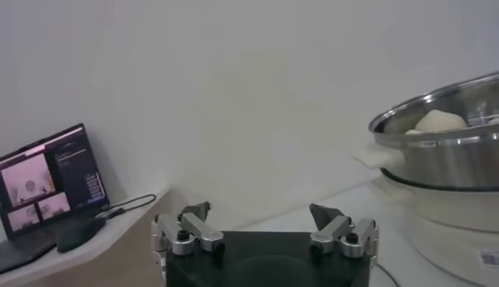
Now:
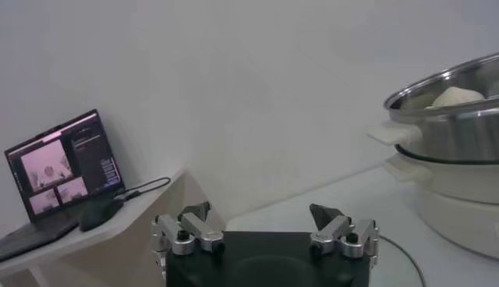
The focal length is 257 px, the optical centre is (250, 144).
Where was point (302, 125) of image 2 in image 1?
[291, 142]
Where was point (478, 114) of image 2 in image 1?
[458, 141]
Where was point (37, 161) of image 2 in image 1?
[18, 175]
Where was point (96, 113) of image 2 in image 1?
[82, 127]
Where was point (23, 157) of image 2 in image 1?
[3, 171]
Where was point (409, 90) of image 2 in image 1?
[393, 112]
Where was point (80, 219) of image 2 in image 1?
[59, 238]
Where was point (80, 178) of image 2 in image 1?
[63, 193]
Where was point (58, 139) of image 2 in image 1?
[42, 153]
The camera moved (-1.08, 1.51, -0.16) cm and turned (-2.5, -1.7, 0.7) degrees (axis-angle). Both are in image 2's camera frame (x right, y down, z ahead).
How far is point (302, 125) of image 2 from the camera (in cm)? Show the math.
Match in image 1: (291, 142)
Lens distortion: small
With the camera's turn undone = (291, 142) rotated by (2.5, 1.7, -0.7) degrees = (299, 130)
Disparity in y = 130 - 125 = 5 px, too small to triangulate
Depth ≈ 69.9 cm
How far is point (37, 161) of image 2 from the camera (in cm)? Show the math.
Match in image 1: (18, 175)
Lens distortion: small
With the camera's turn undone = (18, 175) rotated by (2.5, 1.7, -0.7) degrees = (33, 166)
Disparity in y = 166 - 161 = 5 px, too small to triangulate
Depth ≈ 77.3 cm
